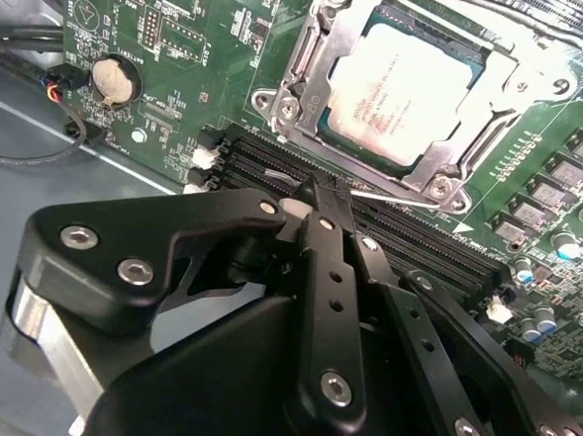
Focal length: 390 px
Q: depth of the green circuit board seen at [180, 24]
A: The green circuit board seen at [180, 24] sits about 15.8 centimeters away.
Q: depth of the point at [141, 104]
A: The point at [141, 104] sits about 18.5 centimeters away.
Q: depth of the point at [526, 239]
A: The point at [526, 239] sits about 16.5 centimeters away.
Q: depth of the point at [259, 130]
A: The point at [259, 130] sits about 17.4 centimeters away.
